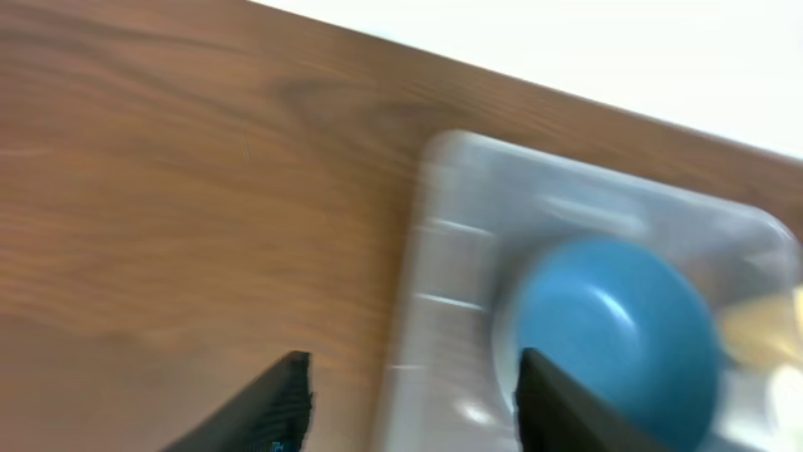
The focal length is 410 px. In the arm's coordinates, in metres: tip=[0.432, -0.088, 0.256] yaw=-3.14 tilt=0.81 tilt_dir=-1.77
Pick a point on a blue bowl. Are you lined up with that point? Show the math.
Blue bowl: at (615, 315)
Spot straight below the gripper: (335, 365)
Offset right in the image ≈ 0.239 m
Offset up in the image ≈ 0.045 m
Image right, in the arm's axes = (cos(yaw), sin(yaw)) = (cos(-3.14), sin(-3.14)) = (-1.000, -0.002)
Image up, in the arm's axes = (-sin(yaw), cos(yaw)) = (0.002, -1.000)
Move = offset right × image right + offset up × image up = 0.239 × (-1.000, -0.002) + 0.045 × (0.002, -1.000) = (-0.239, -0.045) m
New position = tip + move = (0.432, -0.088) + (-0.239, -0.045) = (0.193, -0.133) m
Length of the move = √((-0.239)² + (-0.045)²) = 0.243 m
Lined up (within 0.02 m)? 0.243 ≥ 0.02, so no
